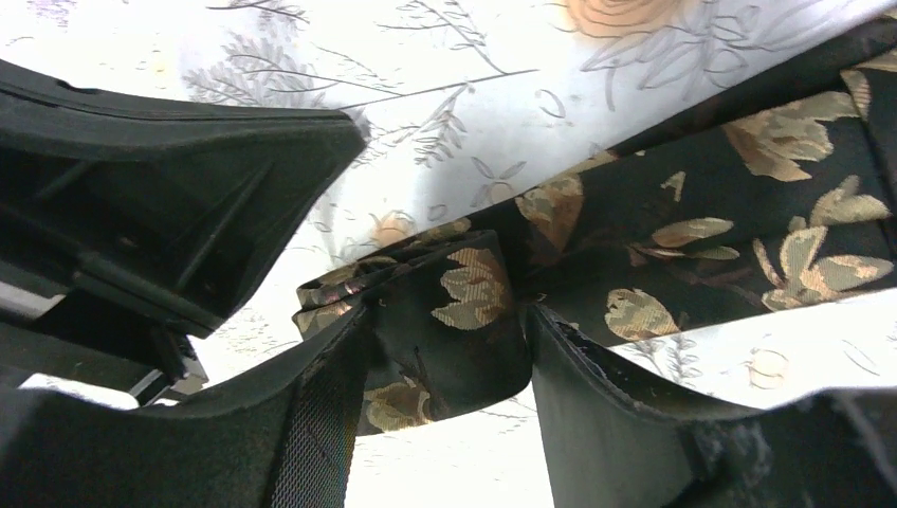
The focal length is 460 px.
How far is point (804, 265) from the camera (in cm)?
12.0
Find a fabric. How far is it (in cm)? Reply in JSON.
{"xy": [733, 233], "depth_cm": 12.4}
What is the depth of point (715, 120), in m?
0.124
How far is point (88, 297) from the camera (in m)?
0.116
